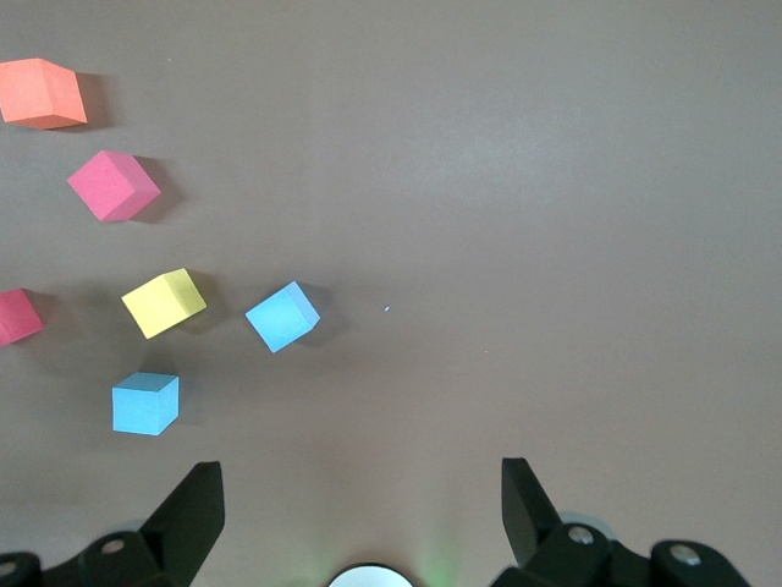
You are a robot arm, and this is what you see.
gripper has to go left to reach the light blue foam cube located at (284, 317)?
yes
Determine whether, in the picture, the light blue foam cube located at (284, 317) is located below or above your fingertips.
above
